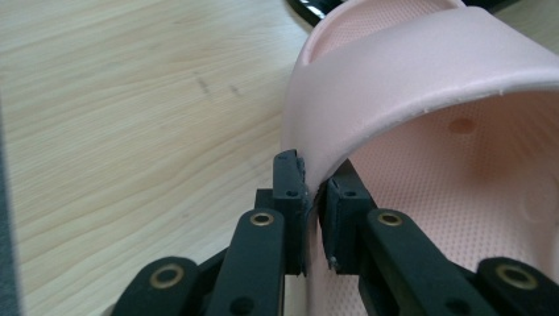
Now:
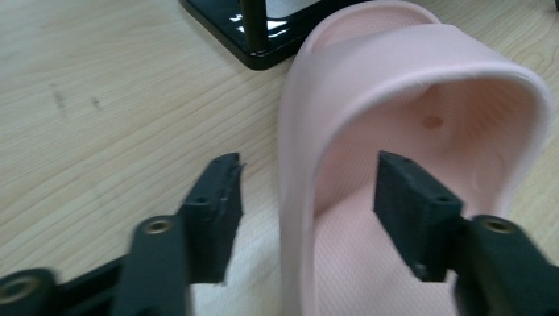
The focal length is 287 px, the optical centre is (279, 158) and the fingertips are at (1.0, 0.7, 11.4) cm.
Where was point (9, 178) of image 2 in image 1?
[177, 147]
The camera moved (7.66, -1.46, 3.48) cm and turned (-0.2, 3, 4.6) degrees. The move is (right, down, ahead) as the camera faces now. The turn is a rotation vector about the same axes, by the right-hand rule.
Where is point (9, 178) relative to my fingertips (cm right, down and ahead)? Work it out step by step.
Same point in image 1: (177, 147)
Lens distortion: small
With the camera's turn undone = (177, 147) rotated by (0.2, -3, -4.6) degrees = (159, 155)
Shift in x = 159 − 9 = 150 px
Pixels from centre = 159 − 279 = -120 px
Depth = (focal length × move right − pixels from centre × move ahead) ÷ shift = (287 × 7.66 − (-120) × 3.48) ÷ 150 = (2198.42 − (-417.6)) ÷ 150 = 2616.02 ÷ 150 = 17.4 cm
Right of the camera = (x − centre x) × depth ÷ focal length = (9 − 279) × 17.4 ÷ 287 = -16.4 cm
Down from the camera = (y − centre y) × depth ÷ focal length = (178 − 158) × 17.4 ÷ 287 = 1.2 cm
From the fingertips = (right, down, depth) − fingertips = (-16.4, 1.2, 17.4) − (1.0, 0.7, 11.4) = (-17.4, 0.5, 6.0) cm
Would closing now pinch that exact spot? no
